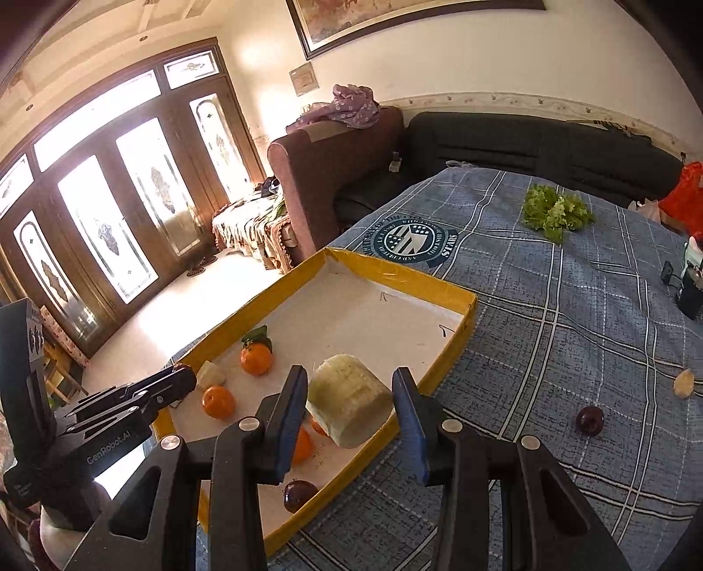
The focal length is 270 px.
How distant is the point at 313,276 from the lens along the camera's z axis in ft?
1.241

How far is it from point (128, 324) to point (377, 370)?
3.069m

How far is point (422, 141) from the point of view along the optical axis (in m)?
1.350

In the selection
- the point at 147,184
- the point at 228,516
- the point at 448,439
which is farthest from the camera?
the point at 147,184

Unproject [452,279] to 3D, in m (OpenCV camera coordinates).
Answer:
(0.134, -0.030, 0.323)

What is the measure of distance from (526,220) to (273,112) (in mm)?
2902

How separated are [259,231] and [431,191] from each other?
58.72 inches

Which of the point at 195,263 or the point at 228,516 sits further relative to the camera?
the point at 195,263

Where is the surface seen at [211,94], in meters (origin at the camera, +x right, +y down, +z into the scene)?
(-1.544, -2.381, 2.083)

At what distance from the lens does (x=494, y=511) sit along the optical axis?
0.129 meters

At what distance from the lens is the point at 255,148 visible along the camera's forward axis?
2784mm

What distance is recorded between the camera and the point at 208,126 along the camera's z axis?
225.8 cm

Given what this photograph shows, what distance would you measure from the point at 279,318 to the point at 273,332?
0.022 m

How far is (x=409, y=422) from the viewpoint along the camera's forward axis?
0.084 metres

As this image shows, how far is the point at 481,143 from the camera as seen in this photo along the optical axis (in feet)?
3.686

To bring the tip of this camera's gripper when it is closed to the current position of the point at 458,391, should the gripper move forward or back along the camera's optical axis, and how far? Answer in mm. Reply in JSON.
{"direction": "forward", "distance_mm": 87}

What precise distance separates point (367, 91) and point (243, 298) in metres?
1.582

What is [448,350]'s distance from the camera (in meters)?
0.210

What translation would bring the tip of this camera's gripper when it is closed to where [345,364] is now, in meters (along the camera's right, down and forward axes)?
(-0.002, -0.010, -0.013)

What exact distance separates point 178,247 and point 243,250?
1.076 m

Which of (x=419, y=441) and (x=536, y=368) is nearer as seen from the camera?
(x=419, y=441)

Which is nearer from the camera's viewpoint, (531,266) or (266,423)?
(266,423)

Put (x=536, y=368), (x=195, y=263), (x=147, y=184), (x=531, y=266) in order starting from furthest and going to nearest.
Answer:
1. (x=195, y=263)
2. (x=147, y=184)
3. (x=531, y=266)
4. (x=536, y=368)

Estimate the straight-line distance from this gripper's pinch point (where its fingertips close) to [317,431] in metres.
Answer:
0.107

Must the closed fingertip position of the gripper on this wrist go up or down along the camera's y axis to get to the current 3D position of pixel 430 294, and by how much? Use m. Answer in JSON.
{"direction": "up", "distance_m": 0.046}

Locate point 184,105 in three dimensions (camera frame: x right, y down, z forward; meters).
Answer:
(-1.760, -2.142, 1.917)

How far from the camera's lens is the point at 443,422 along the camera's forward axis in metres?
0.077
